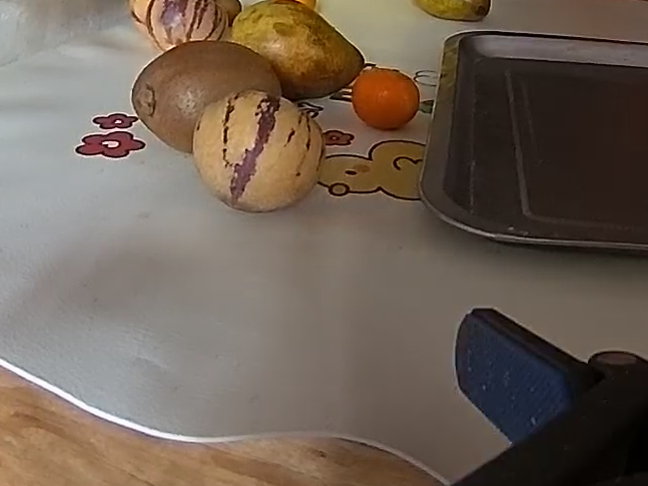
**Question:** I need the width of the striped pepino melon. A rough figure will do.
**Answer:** 2 inches.

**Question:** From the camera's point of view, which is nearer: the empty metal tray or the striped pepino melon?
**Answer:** The striped pepino melon.

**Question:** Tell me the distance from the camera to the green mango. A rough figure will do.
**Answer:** 15 inches.

